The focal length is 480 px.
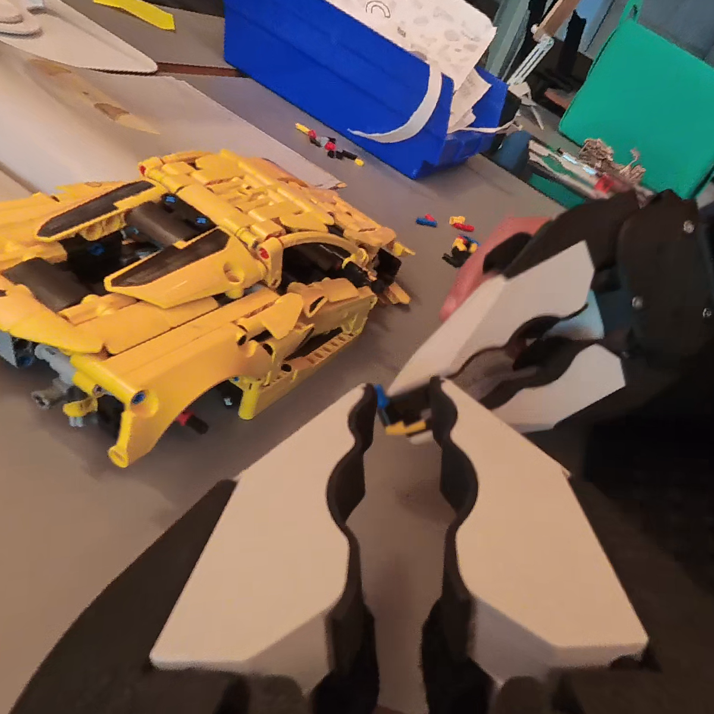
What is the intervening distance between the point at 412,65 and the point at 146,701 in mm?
563

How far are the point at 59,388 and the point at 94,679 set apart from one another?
0.130 metres

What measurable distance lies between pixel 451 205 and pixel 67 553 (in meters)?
0.502

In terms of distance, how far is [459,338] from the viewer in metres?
0.186

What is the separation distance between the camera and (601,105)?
1.267 meters

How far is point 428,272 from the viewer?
0.408m

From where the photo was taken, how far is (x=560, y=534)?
7.5 centimetres

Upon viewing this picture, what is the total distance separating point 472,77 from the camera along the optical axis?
644mm

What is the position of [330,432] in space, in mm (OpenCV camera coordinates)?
(-5, 18, 107)

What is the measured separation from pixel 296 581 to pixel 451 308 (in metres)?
0.214

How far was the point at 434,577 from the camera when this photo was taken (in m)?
0.187

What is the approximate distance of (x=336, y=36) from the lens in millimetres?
545

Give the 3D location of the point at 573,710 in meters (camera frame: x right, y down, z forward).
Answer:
(0.028, 0.045, 0.052)

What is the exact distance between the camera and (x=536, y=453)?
0.096 metres

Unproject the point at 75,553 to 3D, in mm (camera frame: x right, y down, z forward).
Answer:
(-89, 65, 158)

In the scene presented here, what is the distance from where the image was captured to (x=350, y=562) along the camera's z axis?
7.3cm
